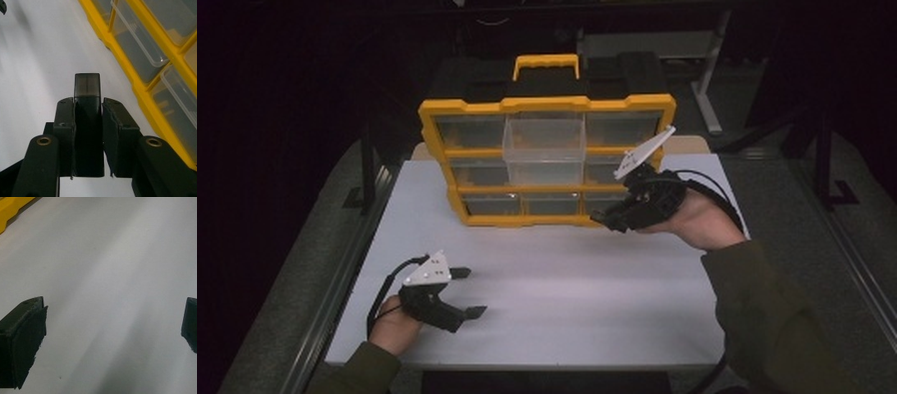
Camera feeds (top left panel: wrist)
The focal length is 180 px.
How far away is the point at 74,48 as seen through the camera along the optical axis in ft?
1.078

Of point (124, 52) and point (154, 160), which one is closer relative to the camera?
point (154, 160)

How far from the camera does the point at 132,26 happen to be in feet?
0.784

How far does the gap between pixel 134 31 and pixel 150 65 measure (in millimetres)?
49

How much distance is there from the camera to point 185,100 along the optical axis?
0.675 ft

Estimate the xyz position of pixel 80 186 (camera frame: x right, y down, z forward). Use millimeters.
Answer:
(-25, 123, 250)

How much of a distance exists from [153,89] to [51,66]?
17.1 cm

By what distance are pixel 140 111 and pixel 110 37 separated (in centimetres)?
13.5

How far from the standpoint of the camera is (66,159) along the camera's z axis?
0.233 ft

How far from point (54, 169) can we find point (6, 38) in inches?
13.56

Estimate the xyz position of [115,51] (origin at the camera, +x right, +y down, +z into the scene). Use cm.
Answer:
(2.6, -7.8, 31.2)

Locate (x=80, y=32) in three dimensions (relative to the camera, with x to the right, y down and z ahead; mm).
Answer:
(-36, -125, 342)

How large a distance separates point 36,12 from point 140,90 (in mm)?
258

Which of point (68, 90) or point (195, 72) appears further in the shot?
point (68, 90)

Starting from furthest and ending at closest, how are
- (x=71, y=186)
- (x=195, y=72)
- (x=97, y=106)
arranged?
1. (x=71, y=186)
2. (x=195, y=72)
3. (x=97, y=106)

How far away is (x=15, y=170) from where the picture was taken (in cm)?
5.9

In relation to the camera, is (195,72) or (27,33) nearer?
(195,72)

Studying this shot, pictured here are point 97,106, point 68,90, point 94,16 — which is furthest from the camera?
point 94,16

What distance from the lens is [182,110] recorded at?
0.231 meters

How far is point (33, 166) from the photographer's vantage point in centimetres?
5.2

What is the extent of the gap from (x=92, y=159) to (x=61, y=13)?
34.3cm

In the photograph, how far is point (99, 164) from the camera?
0.279 feet

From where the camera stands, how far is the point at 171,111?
0.252 metres
